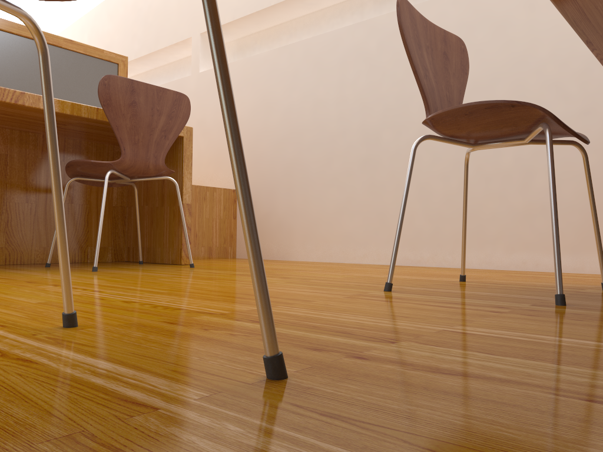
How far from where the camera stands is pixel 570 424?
33 centimetres

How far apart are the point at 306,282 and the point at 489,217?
1090 mm

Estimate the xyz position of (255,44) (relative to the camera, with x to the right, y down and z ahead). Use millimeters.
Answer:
(-302, -1187, 3412)

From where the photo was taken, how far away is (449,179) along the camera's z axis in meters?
2.28

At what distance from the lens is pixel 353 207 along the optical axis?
261 cm

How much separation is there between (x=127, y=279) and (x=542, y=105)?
5.45 ft

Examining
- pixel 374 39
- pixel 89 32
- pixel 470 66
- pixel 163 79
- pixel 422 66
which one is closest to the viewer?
pixel 422 66

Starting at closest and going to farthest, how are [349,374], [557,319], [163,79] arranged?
[349,374], [557,319], [163,79]

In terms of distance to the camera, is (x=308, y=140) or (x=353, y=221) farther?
(x=308, y=140)

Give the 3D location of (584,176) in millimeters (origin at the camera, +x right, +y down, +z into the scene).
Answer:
(1050, -185, 1937)

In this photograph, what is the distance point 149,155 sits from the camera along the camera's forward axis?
197cm

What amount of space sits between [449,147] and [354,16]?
3.55 feet

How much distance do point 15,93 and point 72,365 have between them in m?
1.59

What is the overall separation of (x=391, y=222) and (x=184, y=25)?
6.96 ft

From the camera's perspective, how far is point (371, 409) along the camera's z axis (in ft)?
1.14

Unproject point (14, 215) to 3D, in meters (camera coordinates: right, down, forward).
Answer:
(-1.19, -0.04, 2.16)

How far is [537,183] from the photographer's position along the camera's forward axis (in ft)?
6.71

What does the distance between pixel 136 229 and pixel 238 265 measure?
55cm

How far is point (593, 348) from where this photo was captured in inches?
22.0

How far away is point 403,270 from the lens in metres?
2.03

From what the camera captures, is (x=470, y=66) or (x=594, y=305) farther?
(x=470, y=66)

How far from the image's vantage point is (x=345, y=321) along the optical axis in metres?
0.73

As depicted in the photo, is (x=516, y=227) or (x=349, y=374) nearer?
(x=349, y=374)
